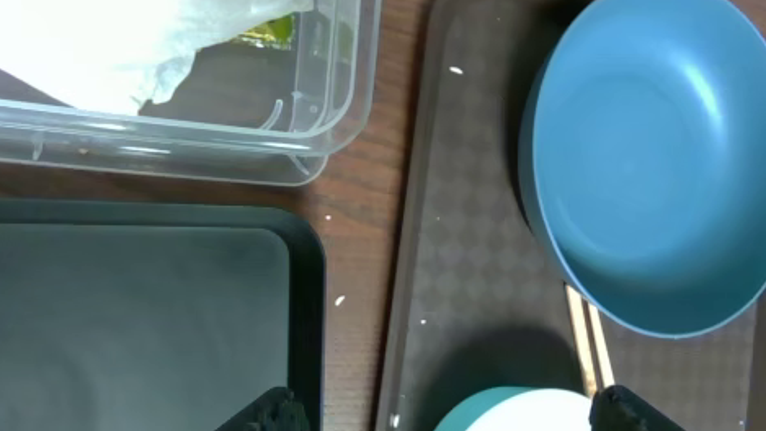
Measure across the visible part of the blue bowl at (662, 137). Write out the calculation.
True span ≈ 19.7 cm
Opposite edges: (588, 299), (745, 16)
Apparent span = √((745 - 588)² + (299 - 16)²) = 324 px
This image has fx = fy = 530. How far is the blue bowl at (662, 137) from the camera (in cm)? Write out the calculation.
Depth = focal length · true span / apparent span = 530 · 19.7 / 324 = 32.2 cm
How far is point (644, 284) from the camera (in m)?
0.334
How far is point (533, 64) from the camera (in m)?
0.316
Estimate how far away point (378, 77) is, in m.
0.282
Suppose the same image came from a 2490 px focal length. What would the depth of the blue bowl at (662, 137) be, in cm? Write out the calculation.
Depth = focal length · true span / apparent span = 2490 · 19.7 / 324 = 151.4 cm
